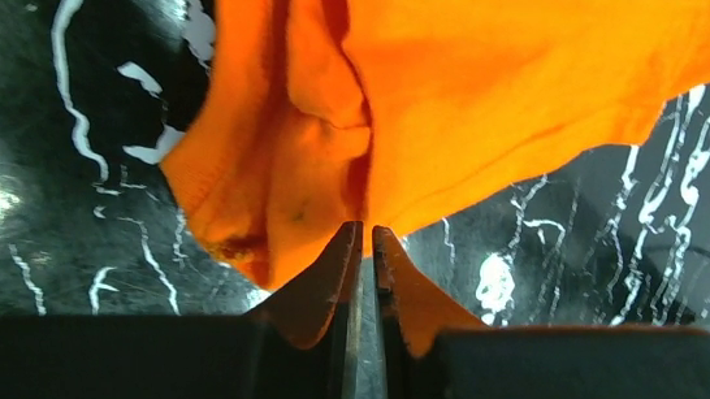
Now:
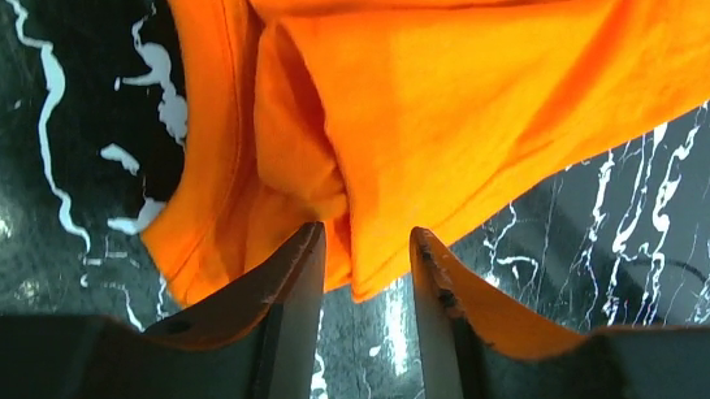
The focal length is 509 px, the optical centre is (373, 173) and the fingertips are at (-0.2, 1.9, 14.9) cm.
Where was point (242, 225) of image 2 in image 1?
[267, 158]
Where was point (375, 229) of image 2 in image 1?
[393, 173]
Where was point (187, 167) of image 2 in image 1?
[212, 89]
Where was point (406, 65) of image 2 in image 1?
out of view
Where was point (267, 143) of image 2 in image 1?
[300, 65]
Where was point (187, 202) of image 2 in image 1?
[211, 128]
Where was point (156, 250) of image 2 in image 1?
[176, 182]
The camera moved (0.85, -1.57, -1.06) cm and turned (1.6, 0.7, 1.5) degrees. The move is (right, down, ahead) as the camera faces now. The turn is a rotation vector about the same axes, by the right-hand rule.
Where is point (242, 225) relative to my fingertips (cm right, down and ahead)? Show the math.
Match in image 1: (267, 158)
Lens distortion: small
Corrected for the turn = (267, 158) rotated by (-1.6, -0.7, -1.5) degrees = (260, 175)
Parallax in y = 175 - 225 = -50 px
Pixels from centre = 175 - 173 = 2 px
Depth = (focal length × move down - pixels from centre × move ahead) / parallax = (509 × (-1.57) - 2 × (-1.06)) / (-50) = (-799.13 - (-2.12)) / (-50) = -797.01 / (-50) = 15.9 cm
Right of the camera = (x - centre x) × depth / focal length = (242 - 373) × 15.9 / 509 = -4.1 cm
Down from the camera = (y - centre y) × depth / focal length = (225 - 173) × 15.9 / 509 = 1.6 cm
Offset = (right, down, depth) - fingertips = (-4.1, 1.6, 15.9) - (-0.2, 1.9, 14.9) = (-3.9, -0.3, 1.0) cm
If I closed now, would that point be between the fingertips? maybe
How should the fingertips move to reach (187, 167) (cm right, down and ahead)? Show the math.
Match in image 1: (212, 89)
Lens distortion: small
Corrected for the turn = (212, 89) rotated by (-1.6, -0.7, -1.5) degrees = (204, 108)
Parallax in y = 108 - 167 = -59 px
Pixels from centre = 108 - 173 = -65 px
Depth = (focal length × move down - pixels from centre × move ahead) / parallax = (509 × (-1.57) - (-65) × (-1.06)) / (-59) = (-799.13 - 68.9) / (-59) = -868.03 / (-59) = 14.7 cm
Right of the camera = (x - centre x) × depth / focal length = (187 - 373) × 14.7 / 509 = -5.4 cm
Down from the camera = (y - centre y) × depth / focal length = (167 - 173) × 14.7 / 509 = -0.2 cm
Offset = (right, down, depth) - fingertips = (-5.4, -0.2, 14.7) - (-0.2, 1.9, 14.9) = (-5.2, -2.1, -0.2) cm
If I closed now, would that point be between the fingertips? no
